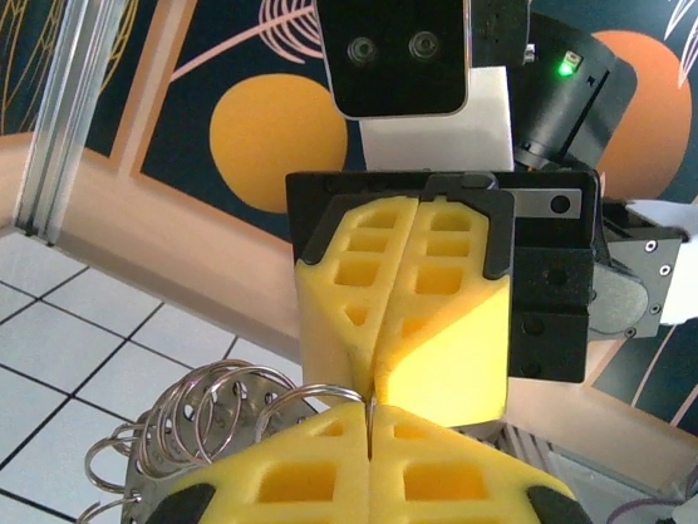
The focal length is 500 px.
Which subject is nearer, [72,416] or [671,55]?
[72,416]

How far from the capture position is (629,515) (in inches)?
26.93

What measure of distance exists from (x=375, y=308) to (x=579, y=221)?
0.089 metres

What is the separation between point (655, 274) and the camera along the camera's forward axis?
0.770 feet

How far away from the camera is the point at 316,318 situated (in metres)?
0.111

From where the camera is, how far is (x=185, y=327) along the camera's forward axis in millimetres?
600

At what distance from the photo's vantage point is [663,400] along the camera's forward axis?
2.350 ft

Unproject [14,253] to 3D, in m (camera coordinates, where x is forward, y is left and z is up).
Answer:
(0.572, 0.384, 0.010)

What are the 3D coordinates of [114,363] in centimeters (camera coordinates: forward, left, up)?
(49.7, 23.2, -10.1)

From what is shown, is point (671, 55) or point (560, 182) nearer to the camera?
point (560, 182)

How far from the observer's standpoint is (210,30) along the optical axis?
1.931ft

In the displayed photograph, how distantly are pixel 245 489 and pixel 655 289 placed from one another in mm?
238

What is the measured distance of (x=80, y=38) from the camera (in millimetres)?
576

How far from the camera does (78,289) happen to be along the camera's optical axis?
1.861 feet

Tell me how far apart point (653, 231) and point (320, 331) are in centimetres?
20.4

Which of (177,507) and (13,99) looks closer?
(177,507)

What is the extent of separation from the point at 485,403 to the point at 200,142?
1.975 feet
